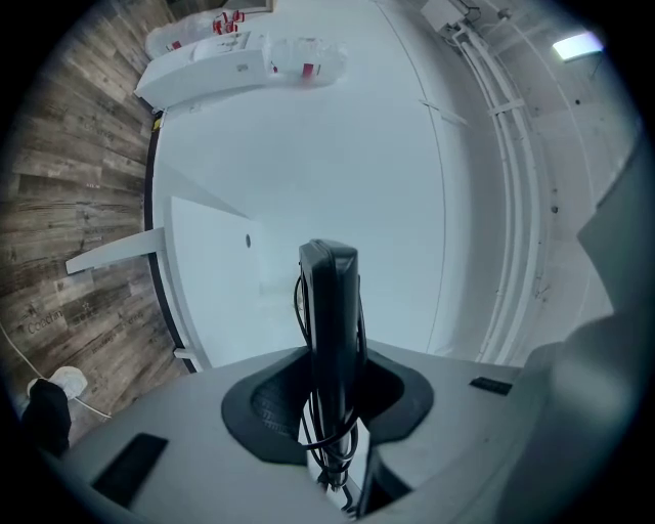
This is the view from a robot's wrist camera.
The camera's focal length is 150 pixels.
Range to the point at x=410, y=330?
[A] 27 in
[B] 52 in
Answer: B
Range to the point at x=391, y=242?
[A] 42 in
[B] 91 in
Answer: A
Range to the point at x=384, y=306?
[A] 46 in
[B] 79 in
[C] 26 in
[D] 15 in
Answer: A
